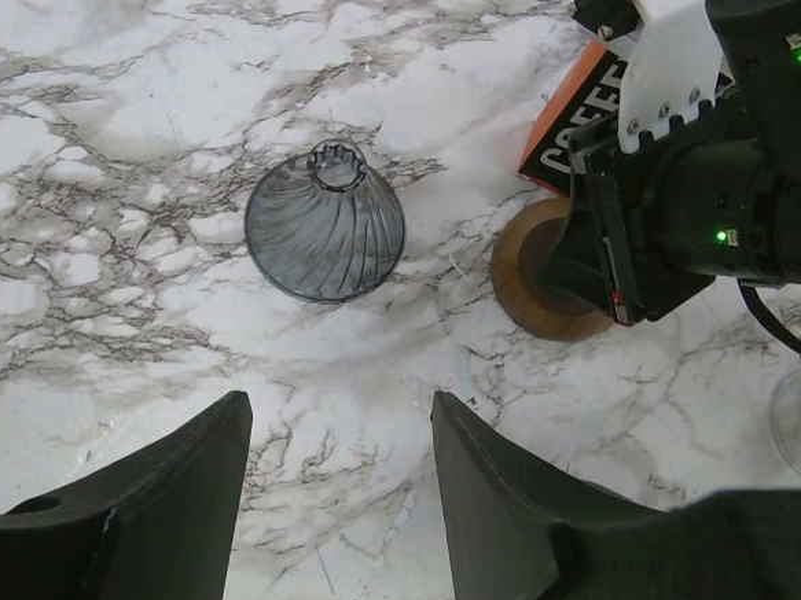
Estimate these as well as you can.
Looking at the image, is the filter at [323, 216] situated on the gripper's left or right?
left

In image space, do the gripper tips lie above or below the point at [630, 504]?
above

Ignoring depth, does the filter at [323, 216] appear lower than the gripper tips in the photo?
no

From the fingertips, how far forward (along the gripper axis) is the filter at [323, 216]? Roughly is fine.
22 centimeters

